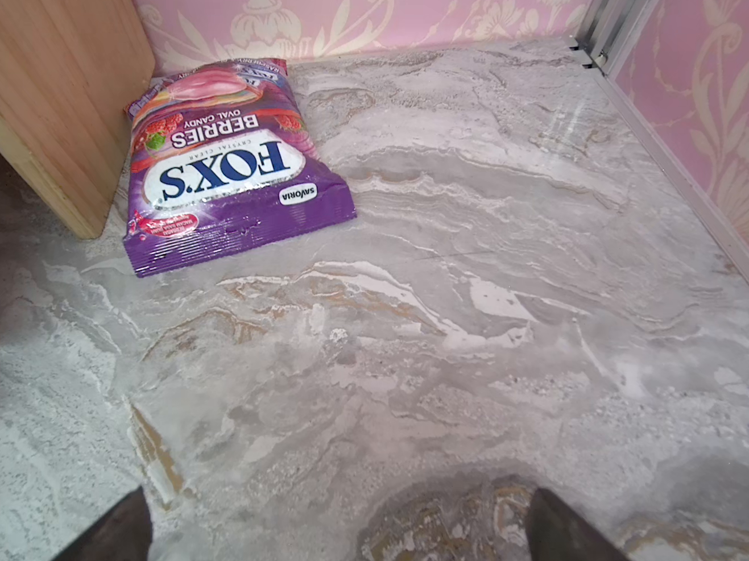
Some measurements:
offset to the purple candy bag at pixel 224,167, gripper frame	6.6 centimeters to the left / 4.9 centimeters up / 17.3 centimeters forward.
